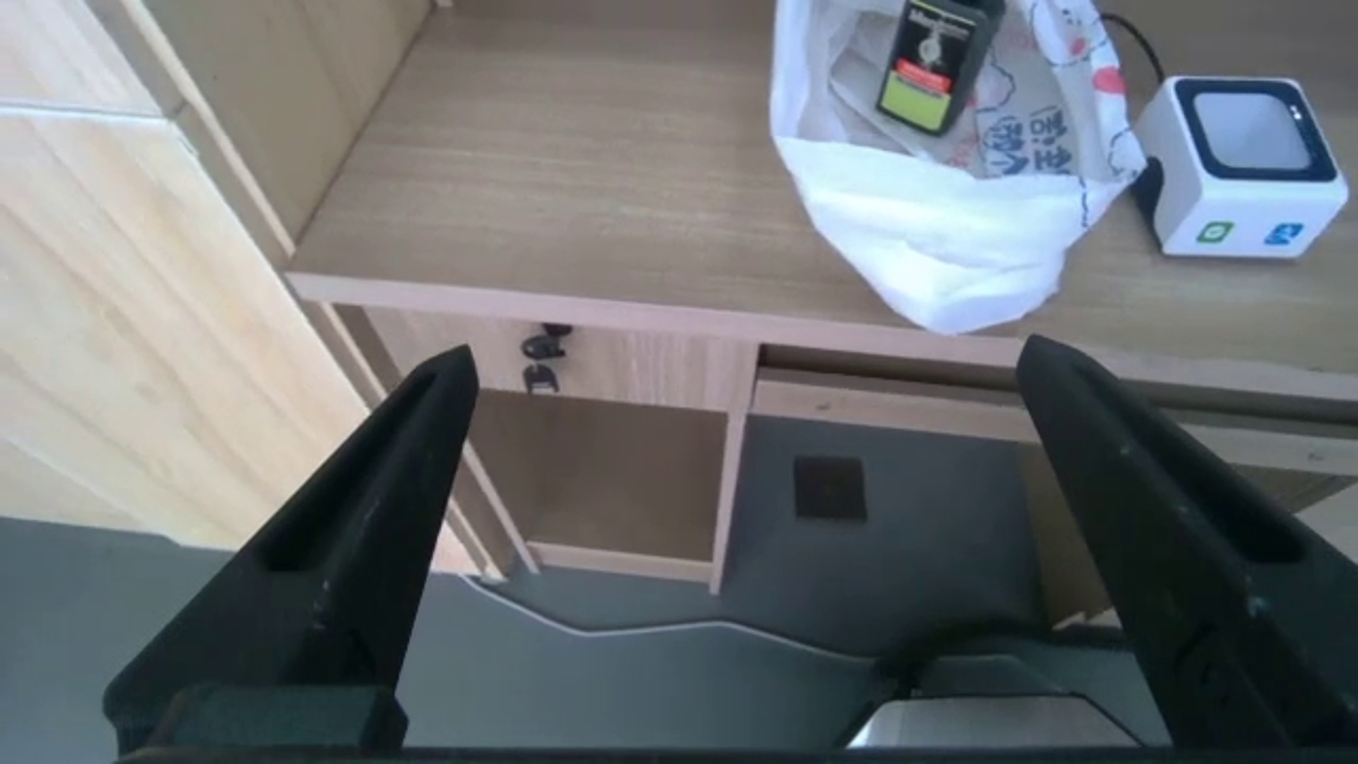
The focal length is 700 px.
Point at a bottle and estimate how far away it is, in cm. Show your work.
Position in the image: (945, 32)
Opposite edges: (895, 36), (977, 72)
Apparent span = √((977 - 895)² + (72 - 36)²) = 90 px
True span ≈ 6.4 cm
Depth = focal length × true span / apparent span = 700 × 6.4 / 90 = 49.8 cm
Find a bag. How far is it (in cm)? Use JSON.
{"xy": [955, 213], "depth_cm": 40.2}
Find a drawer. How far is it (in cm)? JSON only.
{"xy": [624, 368], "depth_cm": 53.6}
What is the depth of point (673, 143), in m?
0.54
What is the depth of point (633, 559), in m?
0.99
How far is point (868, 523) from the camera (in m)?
1.13
